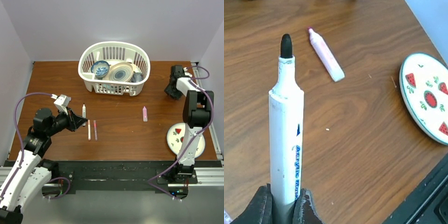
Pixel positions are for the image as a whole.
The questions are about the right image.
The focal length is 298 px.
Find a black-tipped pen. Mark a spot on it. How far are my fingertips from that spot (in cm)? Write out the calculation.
Where the fingertips would meet: at (285, 194), depth ≈ 14.8 cm
Black-tipped pen: at (286, 135), depth ≈ 10.7 cm
Ahead = object depth − fingertip depth = 10.7 − 14.8 = -4.1 cm
Right of the fingertips ≈ 0.2 cm
Down from the fingertips ≈ -2.8 cm
Distance = √(ahead² + right² + down²) = √((-4.1)² + 0.2² + (-2.8)²) = 5.0 cm
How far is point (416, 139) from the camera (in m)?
0.55
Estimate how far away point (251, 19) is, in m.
0.45
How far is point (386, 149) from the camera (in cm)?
49.9
